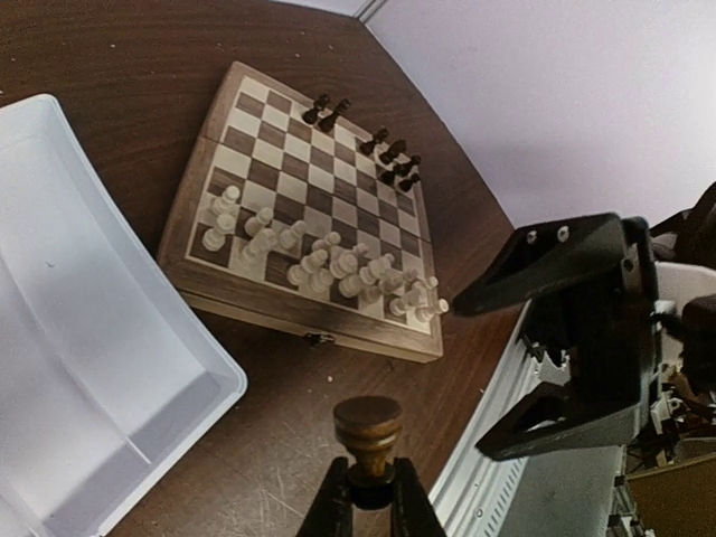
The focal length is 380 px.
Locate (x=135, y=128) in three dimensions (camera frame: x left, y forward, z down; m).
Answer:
(0.209, 0.277, -0.136)

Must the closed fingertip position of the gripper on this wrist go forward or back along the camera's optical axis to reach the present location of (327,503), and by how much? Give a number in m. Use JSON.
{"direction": "back", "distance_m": 0.023}

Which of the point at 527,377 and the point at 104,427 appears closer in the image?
the point at 104,427

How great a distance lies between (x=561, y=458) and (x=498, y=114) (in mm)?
677

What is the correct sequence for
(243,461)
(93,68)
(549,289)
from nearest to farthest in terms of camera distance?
(549,289), (243,461), (93,68)

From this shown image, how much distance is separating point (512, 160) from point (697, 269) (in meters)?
0.637

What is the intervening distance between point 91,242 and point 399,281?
0.251 metres

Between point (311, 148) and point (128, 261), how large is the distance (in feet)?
0.752

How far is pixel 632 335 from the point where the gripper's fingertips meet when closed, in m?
0.133

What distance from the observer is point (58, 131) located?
19.8 centimetres

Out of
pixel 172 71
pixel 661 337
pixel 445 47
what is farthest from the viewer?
pixel 445 47

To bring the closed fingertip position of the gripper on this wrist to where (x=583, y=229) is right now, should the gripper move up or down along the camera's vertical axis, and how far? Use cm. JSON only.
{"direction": "up", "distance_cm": 7.3}

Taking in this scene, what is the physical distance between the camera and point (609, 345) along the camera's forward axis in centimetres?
15.6

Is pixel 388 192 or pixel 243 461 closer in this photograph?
pixel 243 461

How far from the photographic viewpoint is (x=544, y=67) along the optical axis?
2.048 feet

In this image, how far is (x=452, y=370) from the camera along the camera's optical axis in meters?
0.425

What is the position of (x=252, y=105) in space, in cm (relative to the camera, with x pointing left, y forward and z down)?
(12.0, 35.0, -17.9)

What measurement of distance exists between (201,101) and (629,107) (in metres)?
0.732

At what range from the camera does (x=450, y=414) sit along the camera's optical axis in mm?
393

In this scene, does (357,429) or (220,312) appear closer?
(357,429)

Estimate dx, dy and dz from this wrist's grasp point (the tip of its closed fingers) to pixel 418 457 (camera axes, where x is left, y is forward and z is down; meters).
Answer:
(-0.049, 0.246, 0.121)

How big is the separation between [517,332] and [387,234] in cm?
30.9

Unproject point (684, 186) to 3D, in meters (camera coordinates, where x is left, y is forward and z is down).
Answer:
(-0.627, 0.551, -0.184)

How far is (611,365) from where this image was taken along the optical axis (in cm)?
15.6

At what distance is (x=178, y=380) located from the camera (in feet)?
0.746

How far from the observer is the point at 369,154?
451 millimetres

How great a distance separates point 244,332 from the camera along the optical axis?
280mm
